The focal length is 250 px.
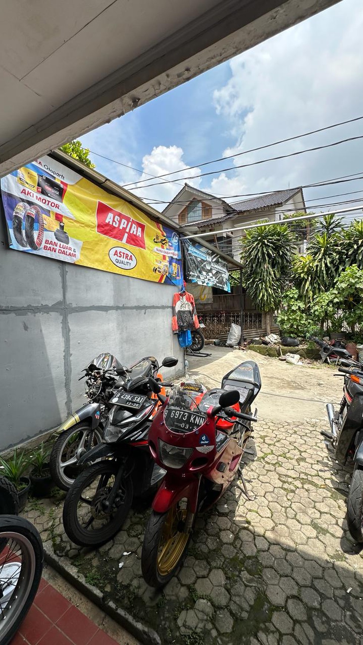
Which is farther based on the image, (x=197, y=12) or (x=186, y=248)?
(x=186, y=248)

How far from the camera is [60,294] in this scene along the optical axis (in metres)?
3.19

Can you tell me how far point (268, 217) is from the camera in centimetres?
1517

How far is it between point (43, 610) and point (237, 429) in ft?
5.55

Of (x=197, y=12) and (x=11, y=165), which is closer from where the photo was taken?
(x=197, y=12)

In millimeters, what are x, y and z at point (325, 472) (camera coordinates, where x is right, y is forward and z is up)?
(1478, 2533, -1540)

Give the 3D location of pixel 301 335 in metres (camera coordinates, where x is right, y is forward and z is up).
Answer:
(4.10, 8.43, -0.44)

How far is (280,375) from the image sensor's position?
244 inches

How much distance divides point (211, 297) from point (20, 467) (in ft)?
31.3

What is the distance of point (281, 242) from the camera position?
30.2ft

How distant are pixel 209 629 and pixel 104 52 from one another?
295cm

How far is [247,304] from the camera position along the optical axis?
33.8 feet

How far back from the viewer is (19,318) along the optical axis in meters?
2.75

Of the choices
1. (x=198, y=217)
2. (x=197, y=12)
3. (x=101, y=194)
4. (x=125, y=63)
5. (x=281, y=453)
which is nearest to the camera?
(x=197, y=12)

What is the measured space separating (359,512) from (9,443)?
10.5 feet

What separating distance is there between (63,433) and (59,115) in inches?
95.2

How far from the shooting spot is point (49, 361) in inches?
120

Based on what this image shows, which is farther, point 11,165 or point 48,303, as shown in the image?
point 48,303

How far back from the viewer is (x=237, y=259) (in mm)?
16266

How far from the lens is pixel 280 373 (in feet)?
20.9

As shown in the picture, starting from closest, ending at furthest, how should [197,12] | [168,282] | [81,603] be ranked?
[197,12] → [81,603] → [168,282]

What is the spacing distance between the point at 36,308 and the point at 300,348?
7.59 meters

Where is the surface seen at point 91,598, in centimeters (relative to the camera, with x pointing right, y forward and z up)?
(-54, 148, -166)
